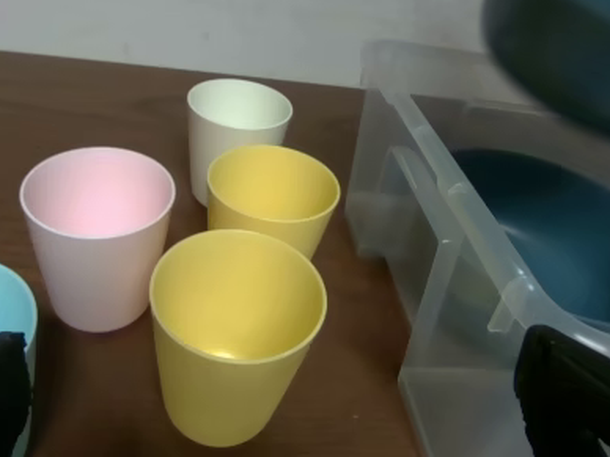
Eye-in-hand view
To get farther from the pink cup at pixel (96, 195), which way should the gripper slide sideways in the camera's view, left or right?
right
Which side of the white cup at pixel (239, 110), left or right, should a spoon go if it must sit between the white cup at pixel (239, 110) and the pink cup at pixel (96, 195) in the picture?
left
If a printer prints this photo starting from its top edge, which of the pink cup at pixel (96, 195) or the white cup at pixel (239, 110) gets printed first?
the white cup
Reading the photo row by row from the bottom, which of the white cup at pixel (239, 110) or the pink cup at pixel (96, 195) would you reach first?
the pink cup
